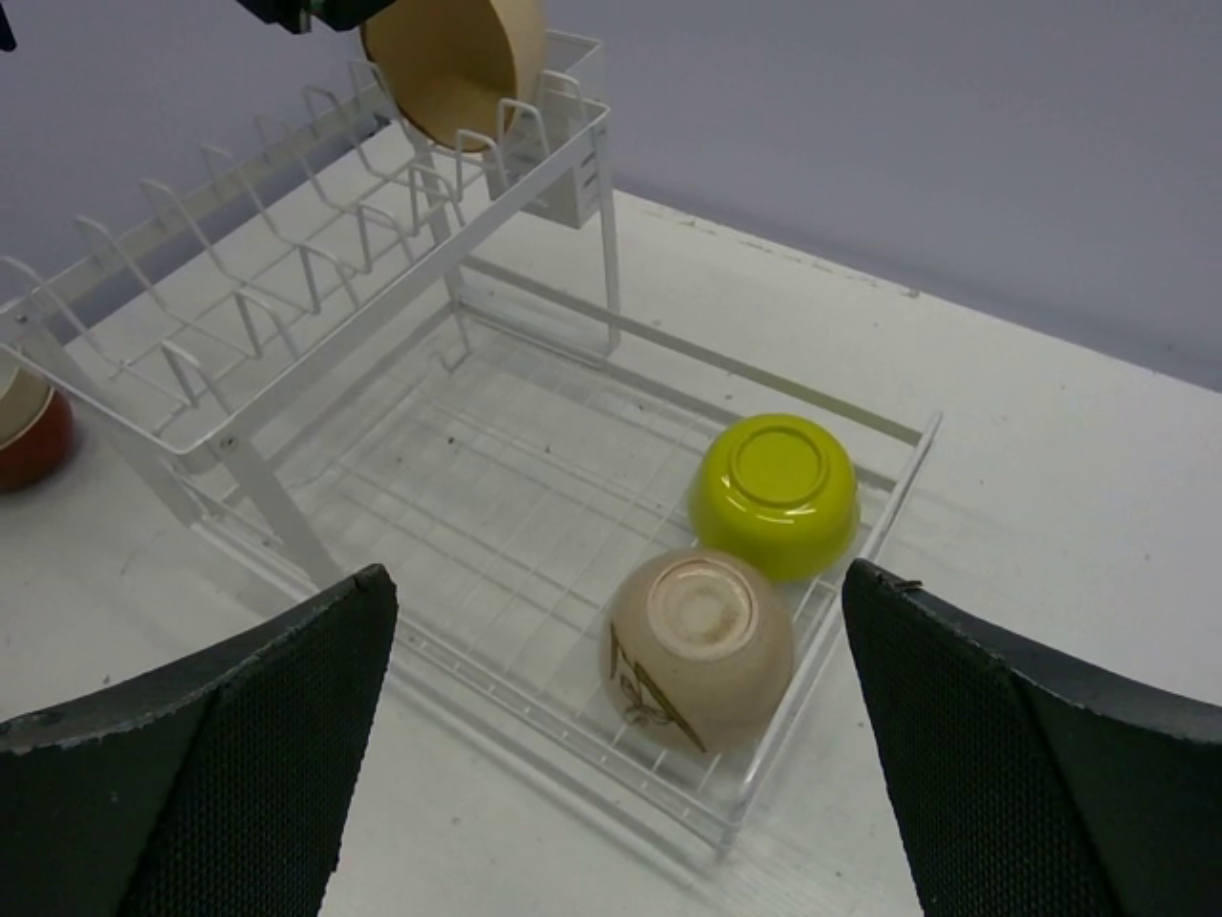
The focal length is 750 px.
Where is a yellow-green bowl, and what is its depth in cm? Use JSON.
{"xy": [774, 488], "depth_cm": 45.5}
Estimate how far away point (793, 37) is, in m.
0.62
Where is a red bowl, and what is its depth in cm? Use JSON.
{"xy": [41, 447], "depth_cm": 57.0}
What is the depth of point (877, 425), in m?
0.48
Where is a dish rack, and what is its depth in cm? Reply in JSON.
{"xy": [340, 390], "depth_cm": 64.6}
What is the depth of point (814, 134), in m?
0.67
